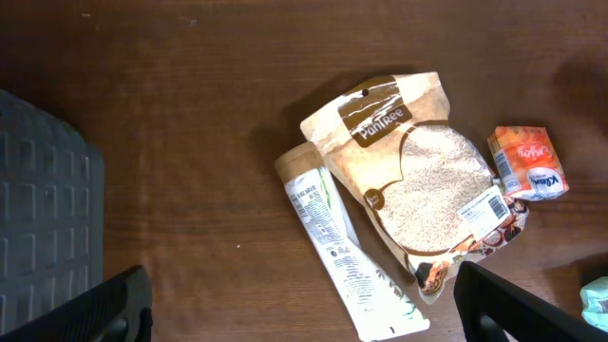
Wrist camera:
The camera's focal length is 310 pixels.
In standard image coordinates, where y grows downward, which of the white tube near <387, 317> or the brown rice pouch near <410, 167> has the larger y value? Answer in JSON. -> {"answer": "the white tube"}
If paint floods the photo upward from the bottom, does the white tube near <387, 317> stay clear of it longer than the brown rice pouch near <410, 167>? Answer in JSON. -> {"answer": "no"}
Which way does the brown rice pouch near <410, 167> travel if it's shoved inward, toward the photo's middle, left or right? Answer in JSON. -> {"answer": "left"}
